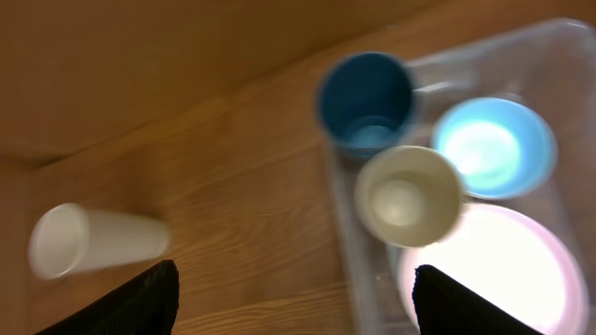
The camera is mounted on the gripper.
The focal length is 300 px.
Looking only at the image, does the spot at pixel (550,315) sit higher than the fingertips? No.
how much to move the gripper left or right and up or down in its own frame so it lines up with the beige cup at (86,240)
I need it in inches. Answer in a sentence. In the end effector's frame, pointing the fingers straight at the beige cup at (86,240) calls for a shift of 10.5 inches to the left and 6.9 inches down.
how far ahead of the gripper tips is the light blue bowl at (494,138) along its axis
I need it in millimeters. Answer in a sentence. To be level with the light blue bowl at (494,138), the gripper must still advance 287 millimeters.
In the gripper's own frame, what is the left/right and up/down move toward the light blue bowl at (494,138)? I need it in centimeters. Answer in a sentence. To center the light blue bowl at (494,138) on the tool axis, the gripper moves 24.6 centimeters to the right and 6.0 centimeters down.
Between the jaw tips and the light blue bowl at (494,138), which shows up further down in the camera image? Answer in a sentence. The jaw tips are further down in the camera image.
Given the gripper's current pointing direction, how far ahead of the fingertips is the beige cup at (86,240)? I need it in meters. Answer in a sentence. Projected onto the approach axis, the distance from the fingertips to the beige cup at (86,240) comes to 0.226 meters.
